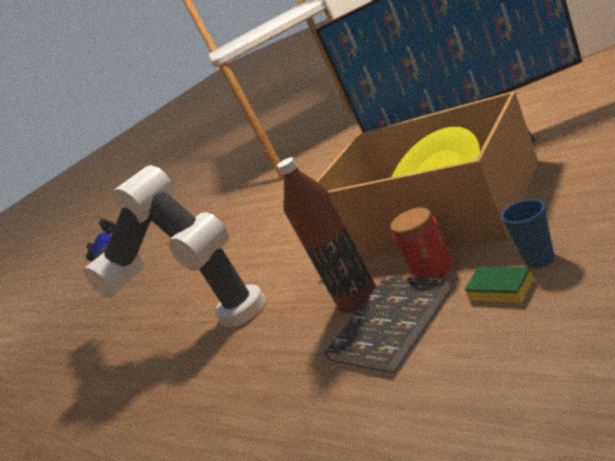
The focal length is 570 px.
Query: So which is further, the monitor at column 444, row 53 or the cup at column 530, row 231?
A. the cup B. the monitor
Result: B
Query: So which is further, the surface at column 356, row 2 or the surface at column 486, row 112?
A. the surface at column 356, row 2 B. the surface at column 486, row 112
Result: A
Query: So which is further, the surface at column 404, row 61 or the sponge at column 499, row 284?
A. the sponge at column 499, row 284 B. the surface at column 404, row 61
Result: B
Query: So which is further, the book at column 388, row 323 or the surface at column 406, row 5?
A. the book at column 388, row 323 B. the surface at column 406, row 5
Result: B
